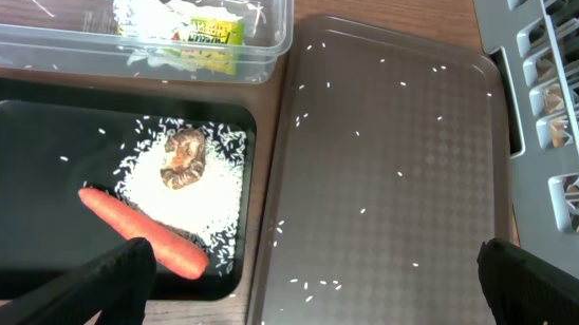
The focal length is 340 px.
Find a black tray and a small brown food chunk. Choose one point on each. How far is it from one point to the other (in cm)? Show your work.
Black tray: at (43, 234), depth: about 31.5 cm
Small brown food chunk: at (182, 171), depth: about 33.5 cm
Gap in the image plane: about 13.5 cm
Depth gap = 33.5 - 31.5 = 2.0 cm
Straight-line distance = sqrt(gap in the image plane^2 + depth gap^2) = sqrt(13.5^2 + 2.0^2) = 13.6 cm
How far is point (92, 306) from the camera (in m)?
0.070
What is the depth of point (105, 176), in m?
0.339
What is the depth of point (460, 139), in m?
0.443
